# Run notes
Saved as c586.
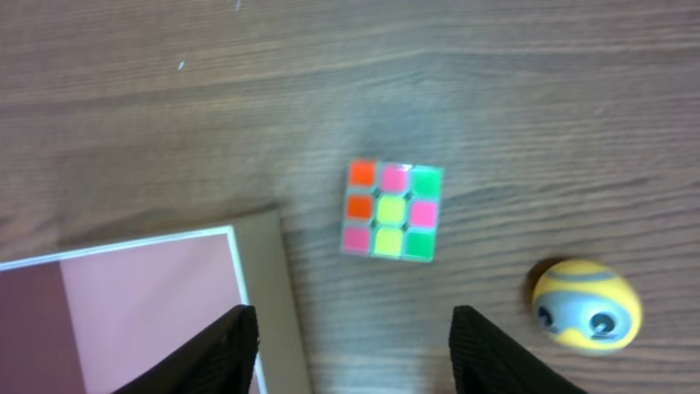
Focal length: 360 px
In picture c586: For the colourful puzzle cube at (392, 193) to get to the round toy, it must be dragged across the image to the right.
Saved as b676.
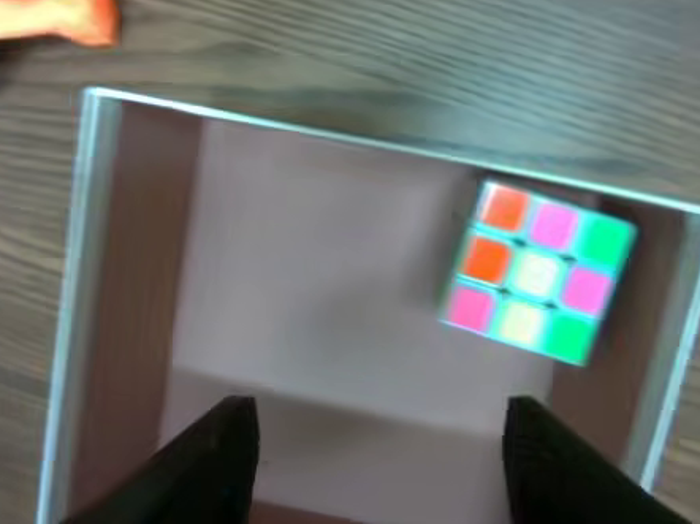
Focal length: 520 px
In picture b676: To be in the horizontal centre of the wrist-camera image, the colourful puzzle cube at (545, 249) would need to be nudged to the left.
